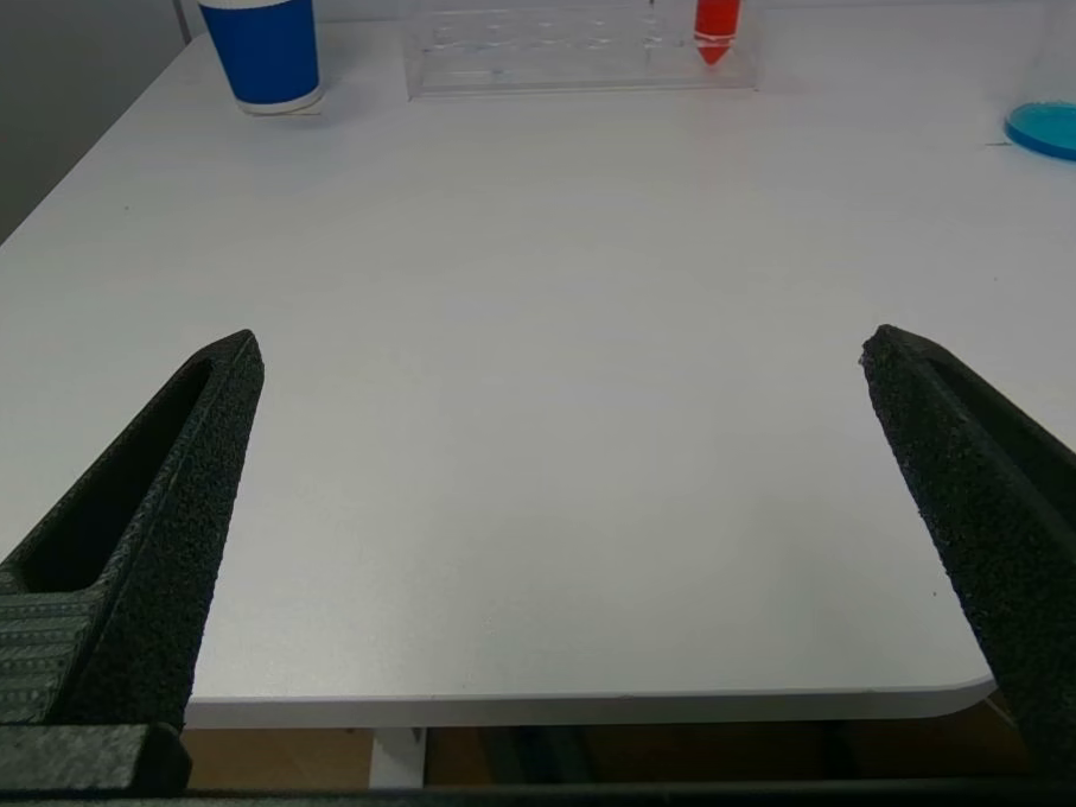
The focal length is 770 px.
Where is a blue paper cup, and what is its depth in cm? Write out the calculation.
Position in the image: (253, 39)
Opposite edges: (212, 35), (313, 26)
Apparent size = sqrt((313 - 212)**2 + (35 - 26)**2) = 101 px
Actual size ~ 6.4 cm
Depth = focal length * actual size / apparent size = 770 * 6.4 / 101 = 48.8 cm
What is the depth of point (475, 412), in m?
0.296
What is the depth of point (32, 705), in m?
0.063
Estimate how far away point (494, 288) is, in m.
0.354
